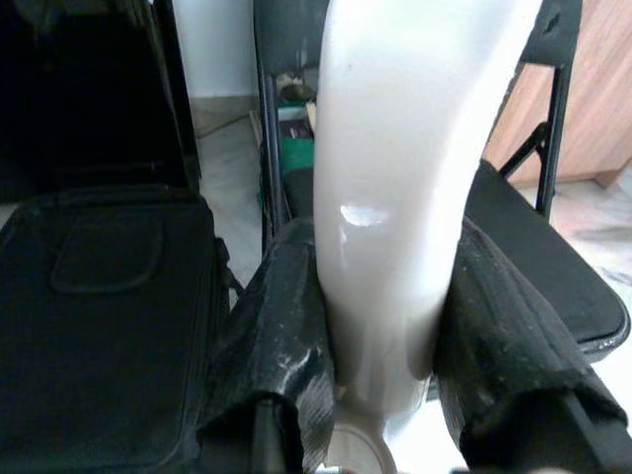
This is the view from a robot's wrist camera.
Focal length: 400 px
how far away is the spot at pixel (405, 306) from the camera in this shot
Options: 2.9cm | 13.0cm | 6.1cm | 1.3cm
6.1cm

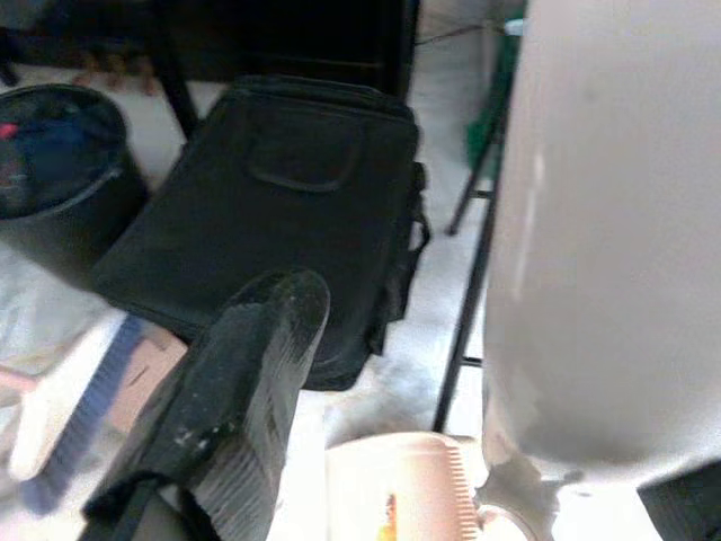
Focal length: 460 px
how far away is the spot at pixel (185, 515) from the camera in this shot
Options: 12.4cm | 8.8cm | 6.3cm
6.3cm

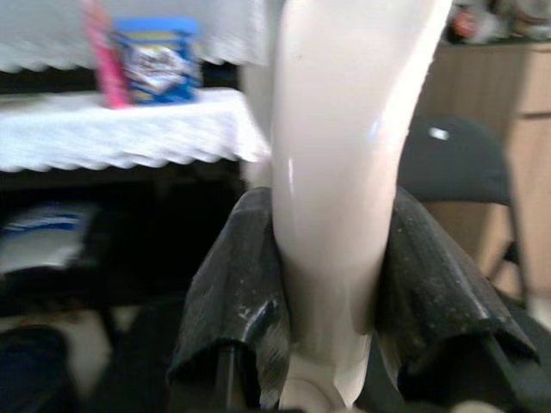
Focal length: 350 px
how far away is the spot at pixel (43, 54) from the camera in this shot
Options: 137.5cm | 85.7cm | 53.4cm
85.7cm

